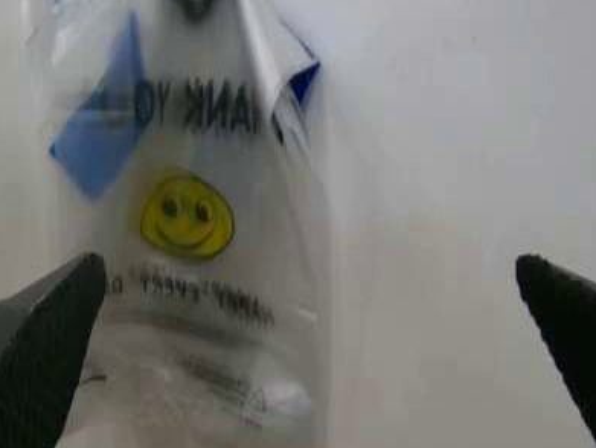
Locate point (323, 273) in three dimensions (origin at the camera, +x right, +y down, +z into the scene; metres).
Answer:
(0.020, 0.032, 0.423)

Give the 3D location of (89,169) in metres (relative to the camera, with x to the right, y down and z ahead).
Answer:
(-0.167, -0.032, 0.383)

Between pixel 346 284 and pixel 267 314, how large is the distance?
7.5 centimetres

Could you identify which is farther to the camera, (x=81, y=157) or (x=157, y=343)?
(x=157, y=343)

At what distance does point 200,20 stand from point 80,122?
139mm

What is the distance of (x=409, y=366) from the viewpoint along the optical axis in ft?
1.443

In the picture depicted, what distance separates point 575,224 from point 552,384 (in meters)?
0.096

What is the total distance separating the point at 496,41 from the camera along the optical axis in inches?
15.97

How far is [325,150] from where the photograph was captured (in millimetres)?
451

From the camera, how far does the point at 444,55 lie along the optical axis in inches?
16.48

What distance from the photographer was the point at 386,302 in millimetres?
443

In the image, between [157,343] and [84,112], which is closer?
[84,112]

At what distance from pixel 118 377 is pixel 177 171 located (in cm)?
17.3

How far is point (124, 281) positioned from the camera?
481 mm

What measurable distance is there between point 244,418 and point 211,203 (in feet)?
0.519

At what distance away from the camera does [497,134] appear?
0.408m

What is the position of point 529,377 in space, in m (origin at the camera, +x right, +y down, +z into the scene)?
(0.185, 0.093, 0.409)

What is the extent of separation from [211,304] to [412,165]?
213 mm

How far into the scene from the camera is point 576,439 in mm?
400

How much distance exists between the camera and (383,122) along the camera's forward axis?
1.430ft
